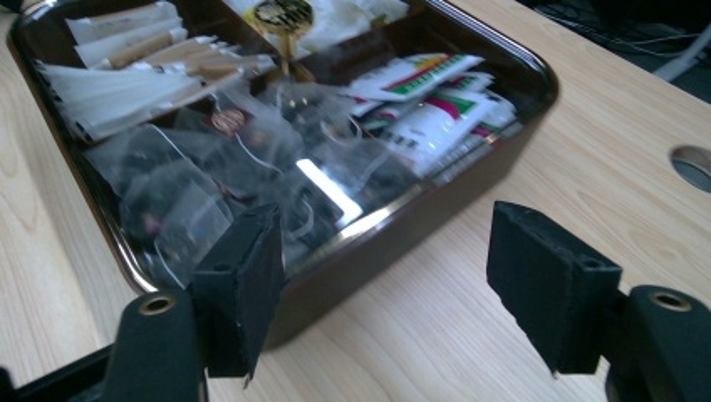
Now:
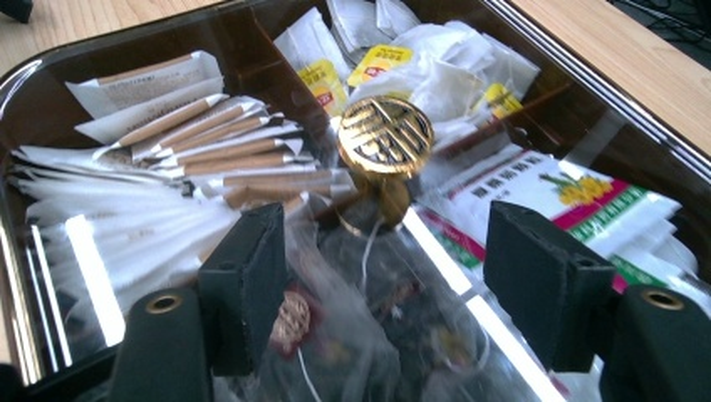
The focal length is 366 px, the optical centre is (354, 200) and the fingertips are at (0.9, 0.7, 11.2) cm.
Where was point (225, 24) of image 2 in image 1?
out of view
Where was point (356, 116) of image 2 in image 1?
[264, 6]
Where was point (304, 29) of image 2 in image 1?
out of view
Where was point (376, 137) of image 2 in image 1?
[278, 14]
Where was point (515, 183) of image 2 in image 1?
[390, 69]
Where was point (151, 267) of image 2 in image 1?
[136, 107]
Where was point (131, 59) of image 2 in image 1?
[112, 7]
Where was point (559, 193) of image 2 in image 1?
[415, 65]
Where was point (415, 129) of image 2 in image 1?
[301, 10]
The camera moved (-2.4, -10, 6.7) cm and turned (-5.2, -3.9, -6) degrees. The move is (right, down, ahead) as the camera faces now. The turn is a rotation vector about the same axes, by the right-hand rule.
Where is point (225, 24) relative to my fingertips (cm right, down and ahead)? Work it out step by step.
In image 1: out of view, so can't triangulate
Depth by eye ≈ 19.1 cm
Right of the camera = (x − centre x) × depth / focal length = (225 − 354) × 19.1 / 366 = -6.7 cm
Down from the camera = (y − centre y) × depth / focal length = (24 − 200) × 19.1 / 366 = -9.2 cm
From the fingertips = (right, down, depth) − fingertips = (-6.7, -9.2, 19.1) − (0.9, 0.7, 11.2) = (-7.6, -9.9, 7.9) cm
Between the fingers? no
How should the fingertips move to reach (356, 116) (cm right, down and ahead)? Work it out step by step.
In image 1: (264, 6)
Lens distortion: small
Without the rotation = (264, 6) rotated by (5.2, 3.9, 6) degrees = (309, -44)
Parallax in y = -44 − 116 = -160 px
Pixels from centre = -44 − 200 = -244 px
Depth = (focal length × move down − pixels from centre × move ahead) / parallax = (366 × (-10) − (-244) × 6.7) / (-160) = (-3660 − (-1634.8)) / (-160) = -2025.2 / (-160) = 12.7 cm
Right of the camera = (x − centre x) × depth / focal length = (356 − 354) × 12.7 / 366 = 0.1 cm
Down from the camera = (y − centre y) × depth / focal length = (116 − 200) × 12.7 / 366 = -2.9 cm
From the fingertips = (right, down, depth) − fingertips = (0.1, -2.9, 12.7) − (0.9, 0.7, 11.2) = (-0.8, -3.6, 1.5) cm
Between the fingers? no
